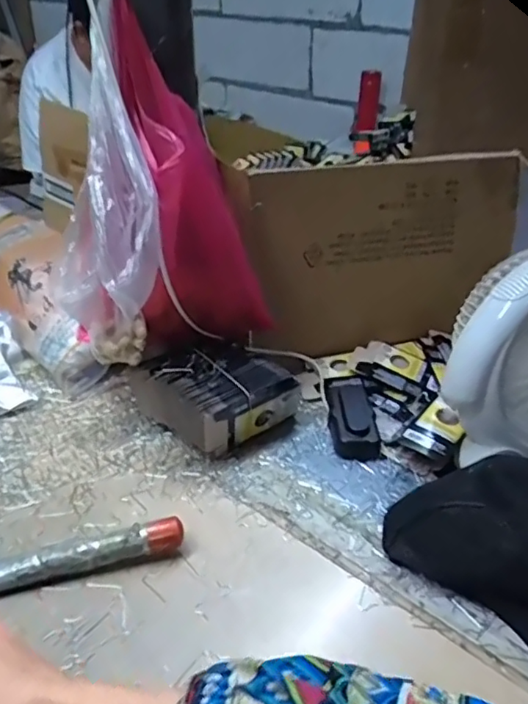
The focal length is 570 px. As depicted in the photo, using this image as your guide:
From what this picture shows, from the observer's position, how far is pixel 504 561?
1.373ft

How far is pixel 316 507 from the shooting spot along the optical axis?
0.55 meters

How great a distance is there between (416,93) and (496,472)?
107.1 cm

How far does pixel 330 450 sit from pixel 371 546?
13.2cm

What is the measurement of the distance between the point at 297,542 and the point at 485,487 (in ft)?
0.56

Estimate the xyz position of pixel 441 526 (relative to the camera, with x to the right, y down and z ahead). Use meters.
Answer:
(0.142, 0.140, 0.447)

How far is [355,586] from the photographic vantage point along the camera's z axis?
473 mm

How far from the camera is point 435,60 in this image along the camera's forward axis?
3.701ft

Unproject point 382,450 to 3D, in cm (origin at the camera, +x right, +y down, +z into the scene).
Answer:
(12.8, 10.6, 60.8)

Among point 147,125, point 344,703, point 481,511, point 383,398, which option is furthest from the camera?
point 383,398

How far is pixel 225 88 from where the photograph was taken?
229.5 cm

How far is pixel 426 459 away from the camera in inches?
22.72

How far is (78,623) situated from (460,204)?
24.20 inches

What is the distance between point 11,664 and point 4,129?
8.184 feet

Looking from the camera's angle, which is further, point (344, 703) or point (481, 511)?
point (481, 511)

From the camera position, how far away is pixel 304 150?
1.62 m

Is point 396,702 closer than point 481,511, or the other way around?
point 396,702

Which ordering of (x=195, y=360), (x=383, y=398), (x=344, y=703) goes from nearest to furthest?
(x=344, y=703) < (x=195, y=360) < (x=383, y=398)

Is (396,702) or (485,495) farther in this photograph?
(485,495)

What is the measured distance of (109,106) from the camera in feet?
1.66

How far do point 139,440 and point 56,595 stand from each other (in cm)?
19.3

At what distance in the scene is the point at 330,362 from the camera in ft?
2.40

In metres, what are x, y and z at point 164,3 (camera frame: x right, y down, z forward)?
(-0.089, -0.310, 0.519)
